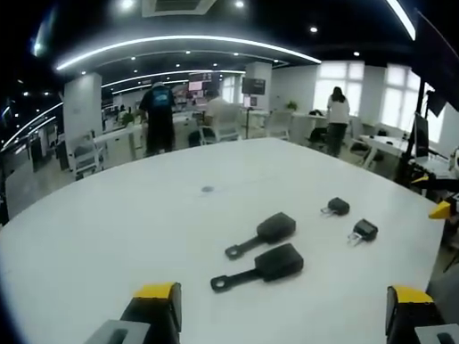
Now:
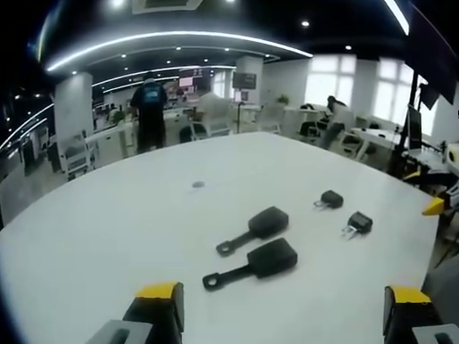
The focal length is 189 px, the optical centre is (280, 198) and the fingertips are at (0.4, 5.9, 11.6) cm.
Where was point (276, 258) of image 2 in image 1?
[282, 262]
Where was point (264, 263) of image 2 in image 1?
[271, 267]
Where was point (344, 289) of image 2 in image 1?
[348, 293]
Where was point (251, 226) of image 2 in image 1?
[259, 232]
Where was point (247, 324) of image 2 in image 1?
[252, 325]
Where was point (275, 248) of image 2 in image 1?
[282, 253]
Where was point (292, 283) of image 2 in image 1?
[298, 287]
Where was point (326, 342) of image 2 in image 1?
out of view
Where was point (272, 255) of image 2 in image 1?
[279, 259]
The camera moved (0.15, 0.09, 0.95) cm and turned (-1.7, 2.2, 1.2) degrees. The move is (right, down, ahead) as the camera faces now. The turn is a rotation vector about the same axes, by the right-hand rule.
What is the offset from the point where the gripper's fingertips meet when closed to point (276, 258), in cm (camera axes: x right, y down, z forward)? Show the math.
Match in image 1: (282, 262)
Lens distortion: small
With the camera's turn undone = (282, 262) rotated by (1.7, -2.2, -1.2) degrees = (276, 256)
Disparity in y = 256 − 258 = -2 px, too small to triangulate
Depth ≈ 28.8 cm
Right of the camera ≈ -0.7 cm
Down from the camera ≈ 9.5 cm
From the fingertips = (right, down, depth) − fingertips = (-0.7, 9.5, 28.8) − (0.4, 5.9, 11.6) = (-1.1, 3.6, 17.2) cm
Between the fingers? no
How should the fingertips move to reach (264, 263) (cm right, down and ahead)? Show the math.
Match in image 1: (271, 267)
Lens distortion: small
With the camera's turn undone = (271, 267) rotated by (1.7, -2.2, -1.2) degrees = (265, 261)
Disparity in y = 261 − 263 = -2 px, too small to triangulate
Depth ≈ 28.2 cm
Right of the camera ≈ -2.6 cm
Down from the camera ≈ 10.1 cm
From the fingertips = (right, down, depth) − fingertips = (-2.6, 10.1, 28.2) − (0.4, 5.9, 11.6) = (-3.0, 4.2, 16.6) cm
Between the fingers? no
